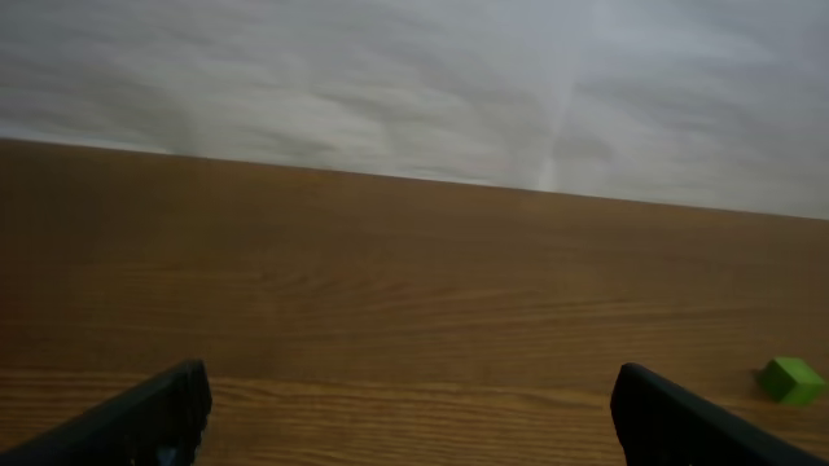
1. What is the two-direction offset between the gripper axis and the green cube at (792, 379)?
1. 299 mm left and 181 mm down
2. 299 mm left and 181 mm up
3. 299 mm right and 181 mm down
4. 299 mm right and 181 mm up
3.
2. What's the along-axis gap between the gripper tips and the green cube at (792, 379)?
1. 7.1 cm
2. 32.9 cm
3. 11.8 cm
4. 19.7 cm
4.
